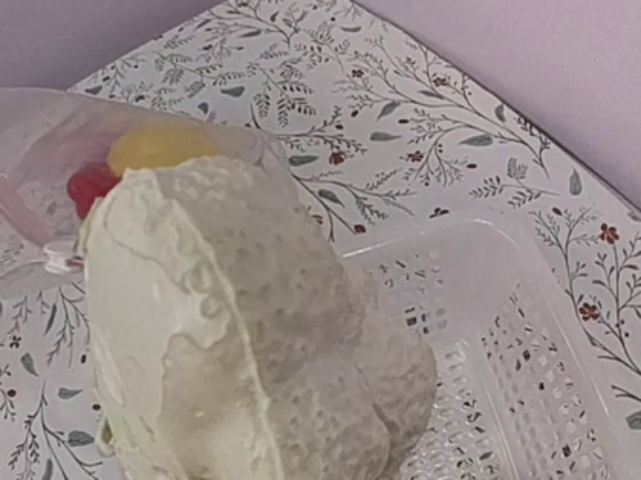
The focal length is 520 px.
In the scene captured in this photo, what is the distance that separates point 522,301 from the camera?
11.16 inches

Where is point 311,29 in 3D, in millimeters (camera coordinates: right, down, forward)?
(-9, -265, 623)

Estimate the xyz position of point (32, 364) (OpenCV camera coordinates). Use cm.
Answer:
(-26.2, 11.6, 41.9)

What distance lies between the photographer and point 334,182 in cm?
47.2

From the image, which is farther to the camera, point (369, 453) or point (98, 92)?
point (98, 92)

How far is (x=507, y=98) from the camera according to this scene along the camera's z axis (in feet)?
1.64

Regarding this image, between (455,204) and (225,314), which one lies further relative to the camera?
(455,204)

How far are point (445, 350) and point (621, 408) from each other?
137mm

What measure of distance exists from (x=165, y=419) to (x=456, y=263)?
10.13 inches

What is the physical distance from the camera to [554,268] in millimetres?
383

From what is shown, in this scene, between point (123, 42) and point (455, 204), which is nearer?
point (455, 204)

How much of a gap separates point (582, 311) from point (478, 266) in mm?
120

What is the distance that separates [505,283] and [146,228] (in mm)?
261

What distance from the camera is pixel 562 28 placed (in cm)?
37.8

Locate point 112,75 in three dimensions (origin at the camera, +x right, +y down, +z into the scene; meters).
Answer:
(-0.288, -0.230, 0.662)

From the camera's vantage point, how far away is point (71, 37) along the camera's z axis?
0.67 metres

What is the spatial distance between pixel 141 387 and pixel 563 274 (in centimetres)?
37.1

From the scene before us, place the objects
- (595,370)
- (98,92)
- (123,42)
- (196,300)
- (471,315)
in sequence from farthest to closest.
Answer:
1. (123,42)
2. (98,92)
3. (471,315)
4. (595,370)
5. (196,300)

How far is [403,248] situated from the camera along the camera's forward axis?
30.2 centimetres

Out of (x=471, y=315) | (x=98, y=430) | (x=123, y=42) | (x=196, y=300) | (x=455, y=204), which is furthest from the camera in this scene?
(x=123, y=42)

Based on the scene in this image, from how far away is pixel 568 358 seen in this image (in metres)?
0.25

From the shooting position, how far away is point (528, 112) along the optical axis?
48.0cm

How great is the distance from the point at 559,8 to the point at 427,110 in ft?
0.57
